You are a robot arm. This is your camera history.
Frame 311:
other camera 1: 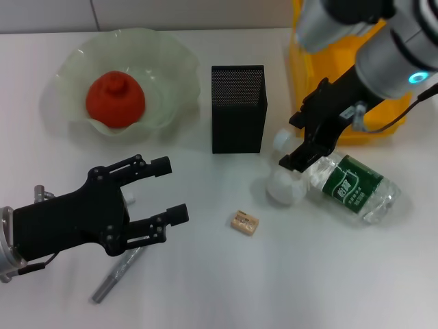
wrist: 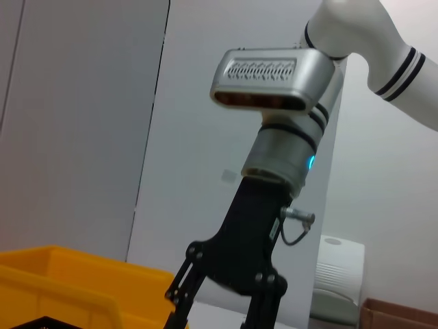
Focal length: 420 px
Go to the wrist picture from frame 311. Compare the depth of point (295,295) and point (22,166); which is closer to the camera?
Point (22,166)
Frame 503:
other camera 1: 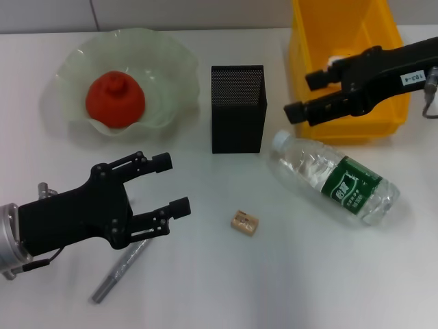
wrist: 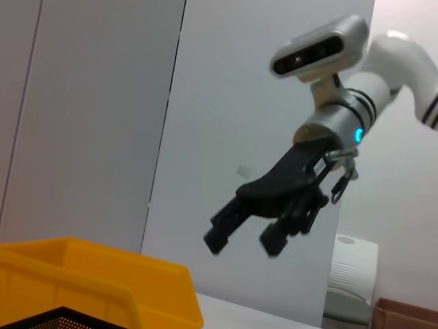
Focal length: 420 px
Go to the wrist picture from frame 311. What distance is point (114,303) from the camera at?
0.39 m
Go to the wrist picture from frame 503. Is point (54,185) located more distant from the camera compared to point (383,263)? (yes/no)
No
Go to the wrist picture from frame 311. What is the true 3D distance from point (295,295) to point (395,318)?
1.85 m
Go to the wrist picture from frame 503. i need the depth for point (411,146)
2.44 m
